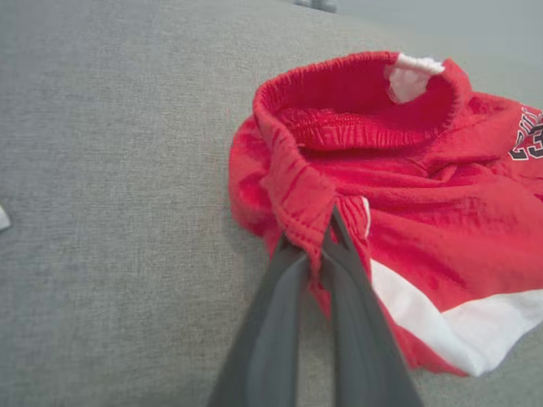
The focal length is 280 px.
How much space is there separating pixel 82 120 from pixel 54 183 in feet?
0.13

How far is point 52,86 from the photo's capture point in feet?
0.54

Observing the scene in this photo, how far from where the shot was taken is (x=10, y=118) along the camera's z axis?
152 mm

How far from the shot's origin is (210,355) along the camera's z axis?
0.399ft

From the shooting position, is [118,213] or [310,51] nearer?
[118,213]

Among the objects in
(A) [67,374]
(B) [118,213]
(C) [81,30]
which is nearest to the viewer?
(A) [67,374]

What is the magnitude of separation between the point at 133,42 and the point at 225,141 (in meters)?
0.10

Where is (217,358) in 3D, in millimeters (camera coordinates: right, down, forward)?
(-22, 66, 122)

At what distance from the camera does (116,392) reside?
112 millimetres

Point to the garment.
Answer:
(453, 226)

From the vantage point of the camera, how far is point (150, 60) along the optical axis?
0.19 m

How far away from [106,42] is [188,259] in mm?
162

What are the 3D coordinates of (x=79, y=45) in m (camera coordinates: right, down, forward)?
(-0.124, -0.103, 0.185)

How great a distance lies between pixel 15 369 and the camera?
109mm

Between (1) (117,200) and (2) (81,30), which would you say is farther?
(2) (81,30)

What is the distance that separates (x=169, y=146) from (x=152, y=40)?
0.10 metres

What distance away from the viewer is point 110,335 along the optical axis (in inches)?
4.67

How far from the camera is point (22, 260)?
124 millimetres
